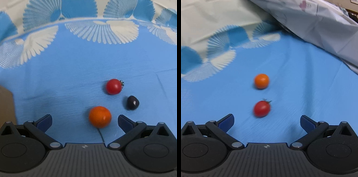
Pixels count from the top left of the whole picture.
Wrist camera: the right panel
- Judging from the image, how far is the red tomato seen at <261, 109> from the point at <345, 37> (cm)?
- 39.5 centimetres
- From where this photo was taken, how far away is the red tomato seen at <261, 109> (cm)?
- 18.4 centimetres
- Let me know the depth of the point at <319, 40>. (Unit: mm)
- 400 millimetres
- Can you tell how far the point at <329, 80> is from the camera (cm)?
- 24.4 centimetres
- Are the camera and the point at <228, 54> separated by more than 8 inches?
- yes
